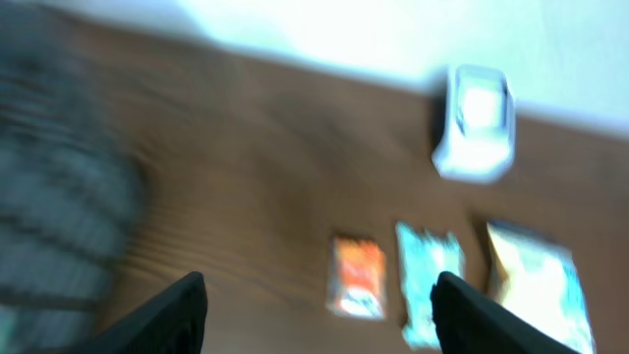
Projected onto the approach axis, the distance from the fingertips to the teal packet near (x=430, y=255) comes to 22.1 cm.
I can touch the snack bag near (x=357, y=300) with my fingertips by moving 4.3 cm to the right, 19.2 cm down and 17.4 cm forward.
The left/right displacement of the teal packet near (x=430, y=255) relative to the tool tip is 13.2 cm to the right.
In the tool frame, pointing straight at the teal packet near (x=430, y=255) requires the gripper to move down.
